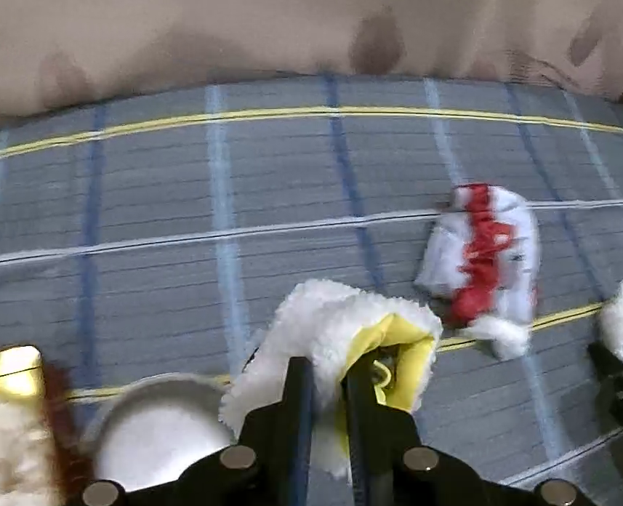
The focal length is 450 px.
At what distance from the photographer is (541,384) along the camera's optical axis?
0.962ft

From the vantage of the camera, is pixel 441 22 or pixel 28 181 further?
pixel 441 22

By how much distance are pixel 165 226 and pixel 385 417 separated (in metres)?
0.27

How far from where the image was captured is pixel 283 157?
1.187 ft

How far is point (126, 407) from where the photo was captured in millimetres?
222

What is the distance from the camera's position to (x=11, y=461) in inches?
7.38

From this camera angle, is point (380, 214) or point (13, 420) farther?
point (380, 214)

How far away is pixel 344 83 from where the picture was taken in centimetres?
38.9

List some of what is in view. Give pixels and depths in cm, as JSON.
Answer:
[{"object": "steel bowl", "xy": [157, 436], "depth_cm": 21.3}]

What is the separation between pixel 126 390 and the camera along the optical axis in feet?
0.85

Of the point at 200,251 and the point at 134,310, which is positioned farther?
the point at 200,251

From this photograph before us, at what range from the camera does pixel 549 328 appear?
31.7cm

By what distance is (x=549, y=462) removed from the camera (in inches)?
10.34

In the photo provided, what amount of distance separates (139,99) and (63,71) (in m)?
0.07

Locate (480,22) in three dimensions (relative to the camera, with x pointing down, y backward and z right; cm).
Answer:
(-22.1, -36.3, 16.0)

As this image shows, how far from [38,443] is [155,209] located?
192mm

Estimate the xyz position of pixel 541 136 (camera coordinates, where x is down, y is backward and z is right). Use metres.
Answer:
(-0.126, -0.424, 0.247)

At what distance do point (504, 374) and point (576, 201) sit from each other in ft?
0.69
